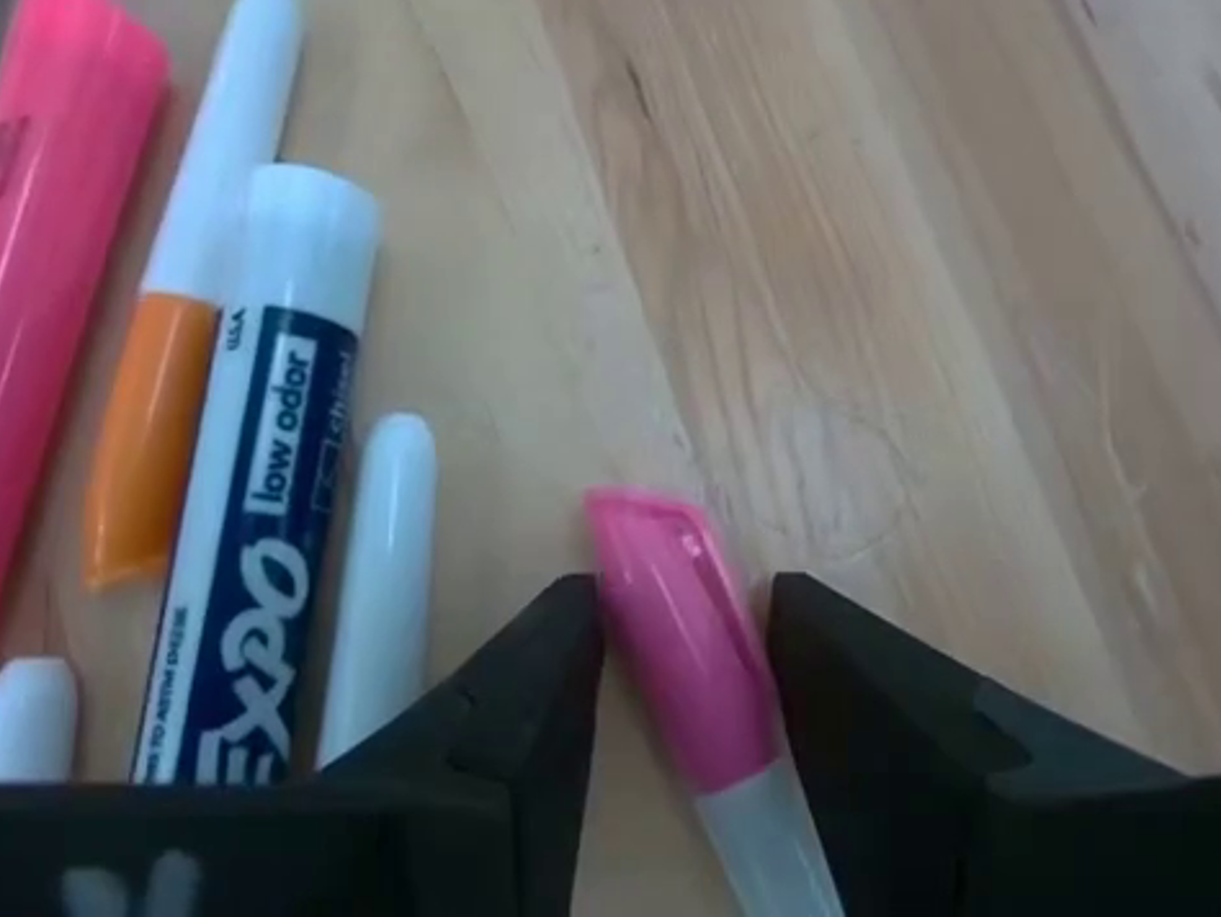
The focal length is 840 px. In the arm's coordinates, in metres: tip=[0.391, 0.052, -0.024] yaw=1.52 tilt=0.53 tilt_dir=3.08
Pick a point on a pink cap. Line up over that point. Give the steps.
Pink cap: pixel (663, 596)
Where the gripper would land: (684, 600)
Offset right in the image ≈ -0.004 m
Offset up in the image ≈ 0.000 m
Image right, in the arm's axes = (cos(yaw), sin(yaw)) = (cos(1.52), sin(1.52)) = (0.051, 0.999)
Image up, in the arm's axes = (-sin(yaw), cos(yaw)) = (-0.999, 0.051)
Move = offset right · image right + offset up · image up = -0.004 · (0.051, 0.999) + 0.000 · (-0.999, 0.051) = (0.000, -0.004) m
Target = tip + move = (0.391, 0.052) + (0.000, -0.004) = (0.391, 0.048) m
Distance to move = √(0.000² + (-0.004)²) = 0.004 m
Already lined up (within 0.02 m)? 0.004 < 0.02, so yes
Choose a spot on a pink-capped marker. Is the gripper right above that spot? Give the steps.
Pink-capped marker: pixel (683, 652)
Where the gripper would land: (684, 600)
Offset right in the image ≈ -0.002 m
Offset up in the image ≈ -0.006 m
Image right, in the arm's axes = (cos(yaw), sin(yaw)) = (cos(1.52), sin(1.52)) = (0.051, 0.999)
Image up, in the arm's axes = (-sin(yaw), cos(yaw)) = (-0.999, 0.051)
Move = offset right · image right + offset up · image up = -0.002 · (0.051, 0.999) + (-0.006) · (-0.999, 0.051) = (0.006, -0.002) m
Target = tip + move = (0.391, 0.052) + (0.006, -0.002) = (0.397, 0.050) m
Distance to move = √(0.006² + (-0.002)²) = 0.006 m
Lined up (within 0.02 m)? 0.006 < 0.02, so yes
